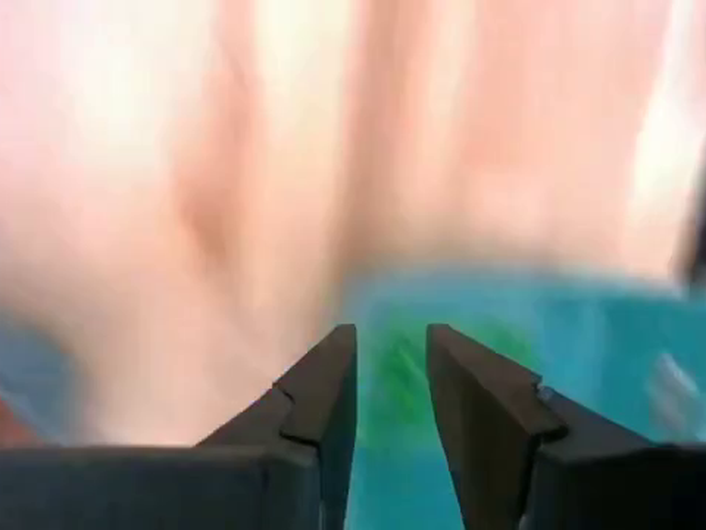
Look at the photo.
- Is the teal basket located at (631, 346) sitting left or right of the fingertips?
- Right
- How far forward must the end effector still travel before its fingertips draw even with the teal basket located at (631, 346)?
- 95 mm
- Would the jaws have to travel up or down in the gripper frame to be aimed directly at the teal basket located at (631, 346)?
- Down
